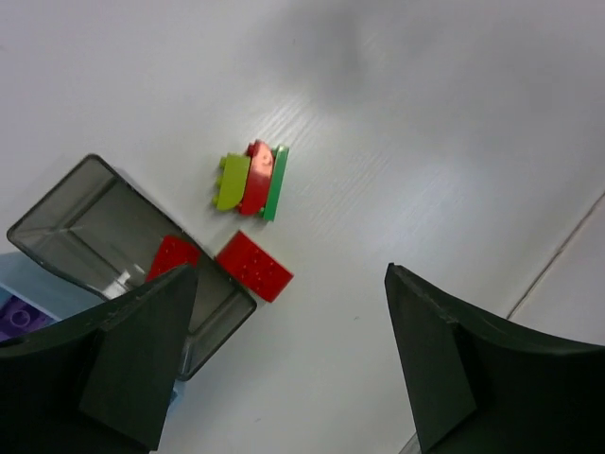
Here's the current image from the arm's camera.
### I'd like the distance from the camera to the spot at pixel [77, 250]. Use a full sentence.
The range from the camera to the spot at pixel [77, 250] is 30.2 centimeters.

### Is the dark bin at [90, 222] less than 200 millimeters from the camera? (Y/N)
N

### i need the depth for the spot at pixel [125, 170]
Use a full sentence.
The spot at pixel [125, 170] has a depth from the camera of 31.5 centimeters.

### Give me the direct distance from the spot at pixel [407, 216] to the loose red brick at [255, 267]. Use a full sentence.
Between the spot at pixel [407, 216] and the loose red brick at [255, 267], the distance is 16.3 centimeters.

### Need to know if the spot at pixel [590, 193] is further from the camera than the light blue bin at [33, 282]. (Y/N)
Y

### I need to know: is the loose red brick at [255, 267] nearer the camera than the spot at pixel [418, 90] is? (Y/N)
Y

